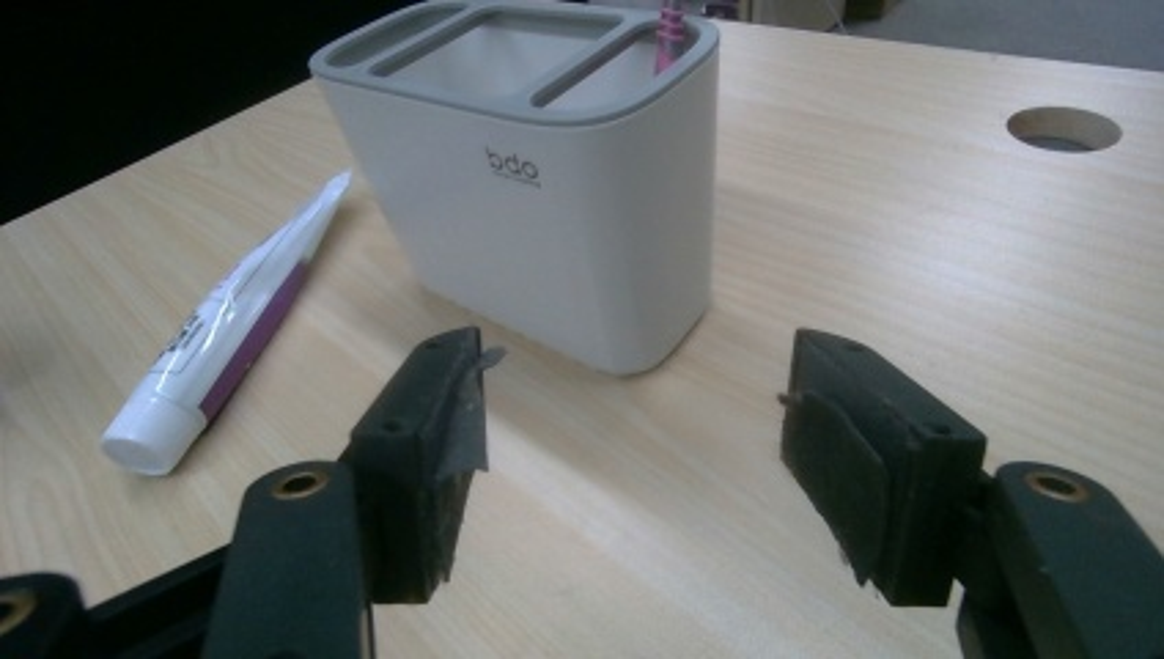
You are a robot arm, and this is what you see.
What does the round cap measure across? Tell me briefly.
The real-world width of the round cap is close to 27 mm.
